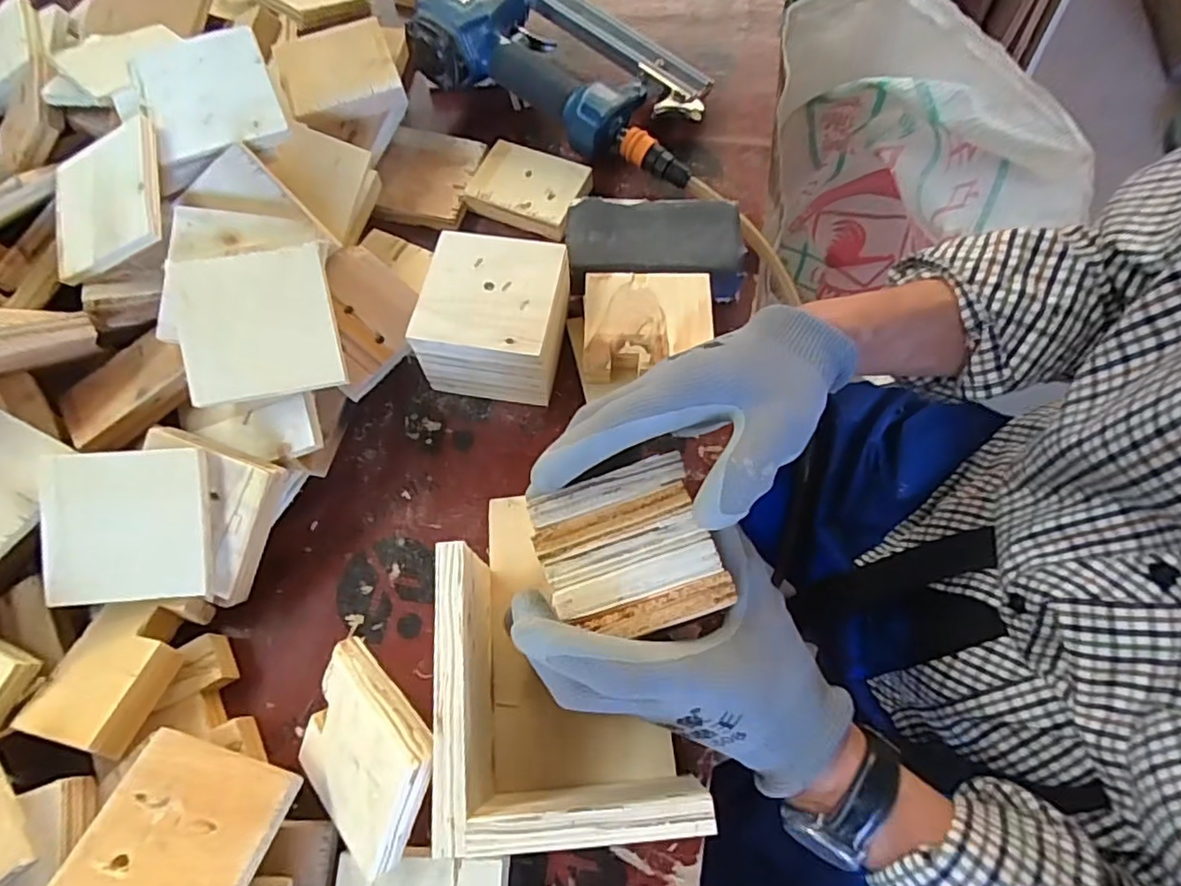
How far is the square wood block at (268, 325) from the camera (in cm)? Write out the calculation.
Edge pixels: (177, 338), (334, 313)
Real size ≈ 10.0 cm
Apparent size = sqrt((334 - 177)^2 + (338 - 313)^2) = 159 px
Focal length ≈ 610 px
Distance = focal length * real size / apparent size = 610 * 10.0 / 159 = 38.4 cm
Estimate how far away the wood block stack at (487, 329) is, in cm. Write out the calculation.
Edge pixels: (500, 236), (475, 397)
Real size ≈ 11.6 cm
Apparent size = sqrt((500 - 475)^2 + (397 - 236)^2) = 163 px
Distance = focal length * real size / apparent size = 610 * 11.6 / 163 = 43.4 cm
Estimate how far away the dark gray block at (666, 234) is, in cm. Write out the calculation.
Edge pixels: (564, 234), (743, 238)
Real size ≈ 14.2 cm
Apparent size = sqrt((743 - 564)^2 + (238 - 234)^2) = 179 px
Distance = focal length * real size / apparent size = 610 * 14.2 / 179 = 48.4 cm
